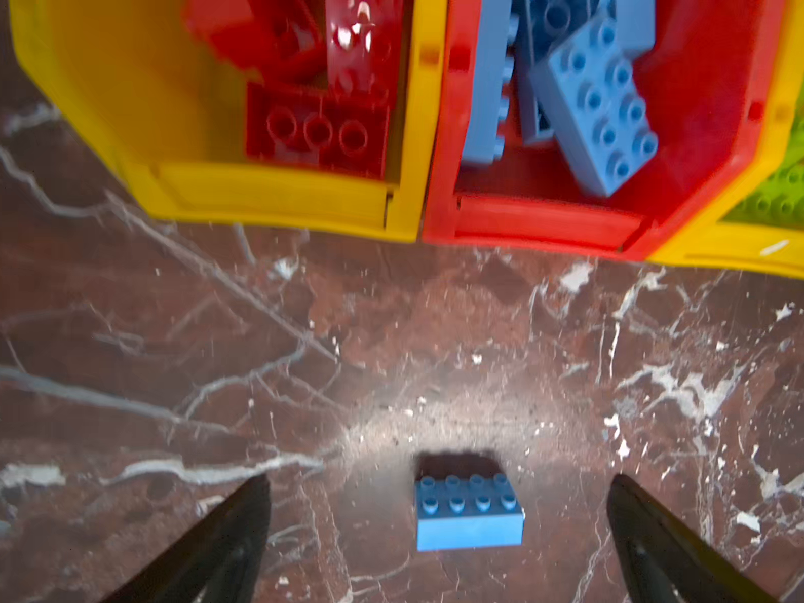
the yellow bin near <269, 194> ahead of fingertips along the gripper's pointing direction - 0.090 metres
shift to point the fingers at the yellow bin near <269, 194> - 0.071 metres to the left; 0.061 metres up
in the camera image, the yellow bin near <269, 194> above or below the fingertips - above
